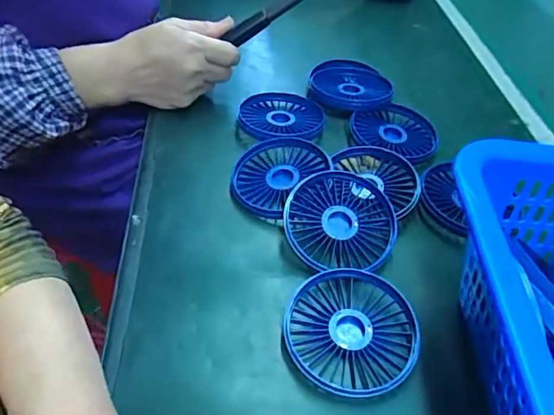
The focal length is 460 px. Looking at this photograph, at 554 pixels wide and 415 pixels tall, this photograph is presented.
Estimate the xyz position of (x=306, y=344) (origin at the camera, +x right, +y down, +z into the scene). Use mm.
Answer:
(20, 92, 311)

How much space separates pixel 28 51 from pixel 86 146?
0.17 m

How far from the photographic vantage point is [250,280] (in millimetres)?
349

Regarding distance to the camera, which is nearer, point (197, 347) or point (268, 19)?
point (197, 347)

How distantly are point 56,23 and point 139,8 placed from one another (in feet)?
0.30

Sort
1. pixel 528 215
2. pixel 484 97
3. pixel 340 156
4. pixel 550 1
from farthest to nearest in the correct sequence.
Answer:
pixel 550 1 > pixel 484 97 > pixel 340 156 > pixel 528 215

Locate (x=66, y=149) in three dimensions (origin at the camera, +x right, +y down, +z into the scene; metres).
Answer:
(-0.260, -0.072, 0.574)

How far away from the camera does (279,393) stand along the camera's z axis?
11.39 inches

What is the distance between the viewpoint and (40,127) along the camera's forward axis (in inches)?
17.02

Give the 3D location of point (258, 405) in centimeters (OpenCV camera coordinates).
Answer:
(-1.1, 12.2, 28.6)

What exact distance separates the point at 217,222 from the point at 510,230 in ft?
0.73

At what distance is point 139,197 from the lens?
0.40m

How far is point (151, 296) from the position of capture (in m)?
0.33

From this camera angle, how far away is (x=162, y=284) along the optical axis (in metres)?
0.34

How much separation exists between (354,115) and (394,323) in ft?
0.80

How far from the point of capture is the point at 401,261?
1.295ft

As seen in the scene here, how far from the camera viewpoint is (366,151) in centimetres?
43.5

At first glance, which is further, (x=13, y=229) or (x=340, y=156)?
(x=340, y=156)

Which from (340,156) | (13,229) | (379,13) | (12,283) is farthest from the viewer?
(379,13)

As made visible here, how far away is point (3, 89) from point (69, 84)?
54 mm

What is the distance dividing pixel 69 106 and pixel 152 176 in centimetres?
11.4

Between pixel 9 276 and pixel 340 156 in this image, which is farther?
pixel 340 156

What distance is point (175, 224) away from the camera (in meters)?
0.38
